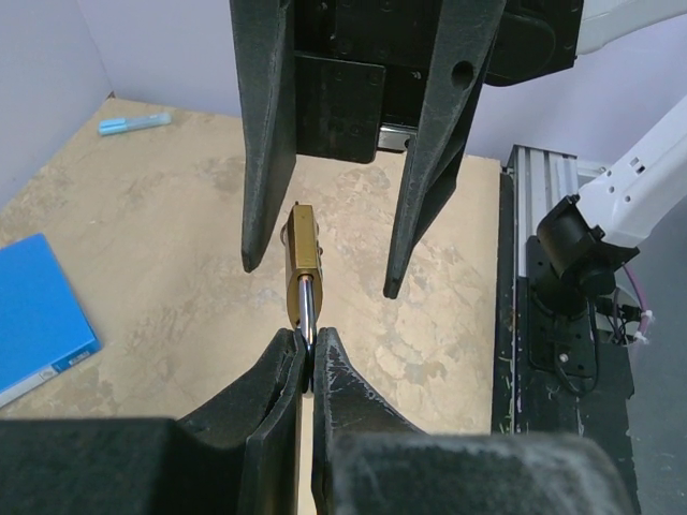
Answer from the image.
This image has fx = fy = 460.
the spot at (422,127) vs the spot at (385,420) nearer	spot at (385,420)
the spot at (616,340)-the spot at (616,255) closer to camera	spot at (616,255)
spatial distance the spot at (616,255) to the spot at (292,200) (centimetres)	42.0
the spot at (652,378) vs the spot at (292,200) nearer camera	spot at (652,378)
the spot at (252,84) observed depth (centimetres)	16.6
